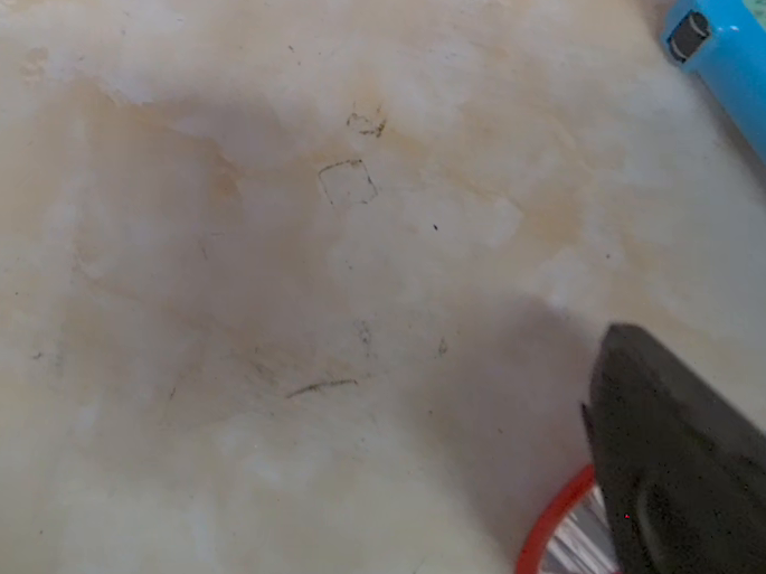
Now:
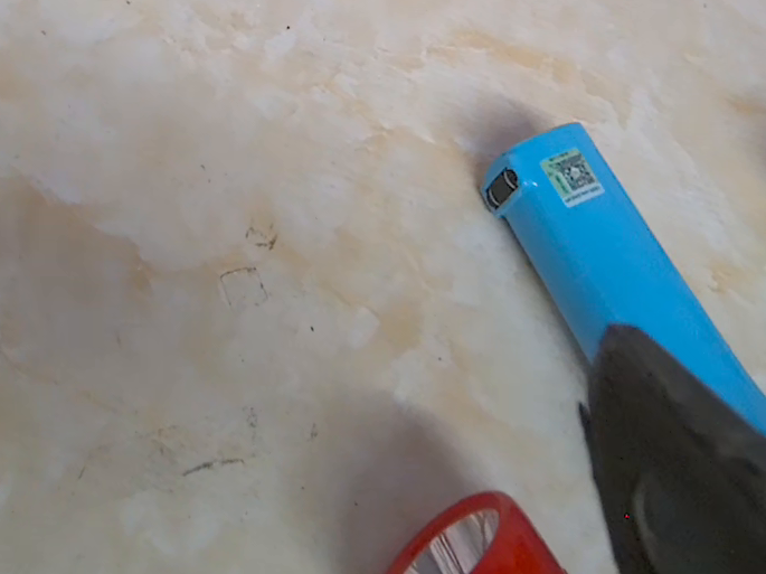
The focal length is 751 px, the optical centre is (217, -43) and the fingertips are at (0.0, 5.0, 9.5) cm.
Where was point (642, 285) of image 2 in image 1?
out of view
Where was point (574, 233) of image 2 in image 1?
out of view
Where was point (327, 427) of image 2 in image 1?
[459, 342]
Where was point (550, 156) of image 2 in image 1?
out of view
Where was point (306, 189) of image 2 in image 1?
[421, 61]
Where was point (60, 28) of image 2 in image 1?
out of view
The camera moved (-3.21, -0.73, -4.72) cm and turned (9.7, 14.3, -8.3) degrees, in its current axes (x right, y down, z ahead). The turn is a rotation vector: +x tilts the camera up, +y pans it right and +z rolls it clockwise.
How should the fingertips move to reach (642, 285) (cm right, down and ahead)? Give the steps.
In image 1: out of view, so can't triangulate
Depth by eye ~ 21.9 cm
Right of the camera ~ 12.4 cm
Down from the camera ~ 9.0 cm
Offset = (right, down, depth) - fingertips = (12.4, 9.0, 21.9) - (0.0, 5.0, 9.5) = (12.4, 4.0, 12.4) cm
Between the fingers? no
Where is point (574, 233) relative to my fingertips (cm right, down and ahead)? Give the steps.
In image 1: out of view, so can't triangulate
Depth by eye ~ 22.8 cm
Right of the camera ~ 10.8 cm
Down from the camera ~ 7.8 cm
Offset = (right, down, depth) - fingertips = (10.8, 7.8, 22.8) - (0.0, 5.0, 9.5) = (10.8, 2.8, 13.3) cm
Between the fingers? no
